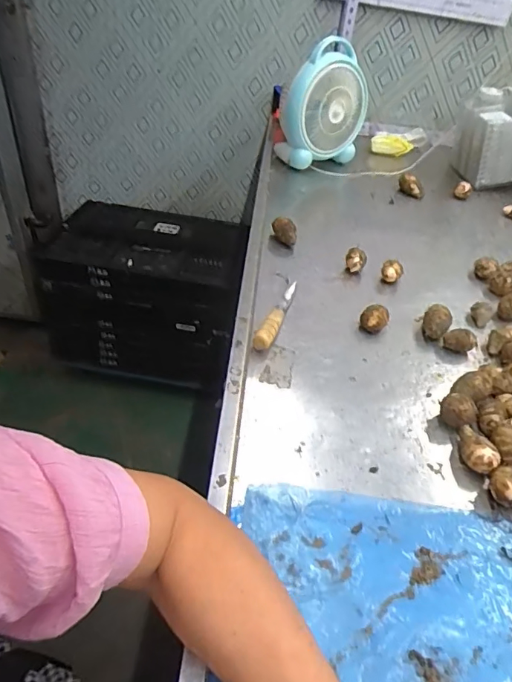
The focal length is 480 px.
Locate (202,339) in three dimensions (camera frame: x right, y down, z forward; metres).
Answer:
(-0.158, -0.003, 1.399)

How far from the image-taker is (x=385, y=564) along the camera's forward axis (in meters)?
0.446

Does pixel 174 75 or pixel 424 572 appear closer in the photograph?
pixel 424 572

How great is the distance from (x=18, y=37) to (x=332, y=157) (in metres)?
0.960

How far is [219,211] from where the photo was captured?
1.596m

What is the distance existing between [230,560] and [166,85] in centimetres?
140.3

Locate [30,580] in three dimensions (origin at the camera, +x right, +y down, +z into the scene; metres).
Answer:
(-0.116, 0.124, 0.244)

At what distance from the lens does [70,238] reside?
4.904ft

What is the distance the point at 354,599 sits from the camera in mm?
418

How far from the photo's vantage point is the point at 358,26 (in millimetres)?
1238

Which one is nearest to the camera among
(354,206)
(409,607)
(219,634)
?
(219,634)

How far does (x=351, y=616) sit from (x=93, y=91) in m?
1.516

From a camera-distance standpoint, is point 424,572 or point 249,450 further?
point 249,450

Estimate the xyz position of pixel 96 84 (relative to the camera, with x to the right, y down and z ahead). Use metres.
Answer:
(-0.472, -0.759, 1.403)

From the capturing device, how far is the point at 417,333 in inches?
28.54

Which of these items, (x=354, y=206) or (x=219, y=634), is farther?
(x=354, y=206)

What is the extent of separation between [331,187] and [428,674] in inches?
38.19

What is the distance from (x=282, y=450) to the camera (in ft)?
1.742

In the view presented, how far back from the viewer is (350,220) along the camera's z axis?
101.1 cm

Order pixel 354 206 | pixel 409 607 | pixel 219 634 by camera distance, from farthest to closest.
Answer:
pixel 354 206
pixel 409 607
pixel 219 634

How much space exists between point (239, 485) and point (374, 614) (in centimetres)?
16.7

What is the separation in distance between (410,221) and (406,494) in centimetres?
68.3

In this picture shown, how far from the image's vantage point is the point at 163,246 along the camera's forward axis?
1.452 metres
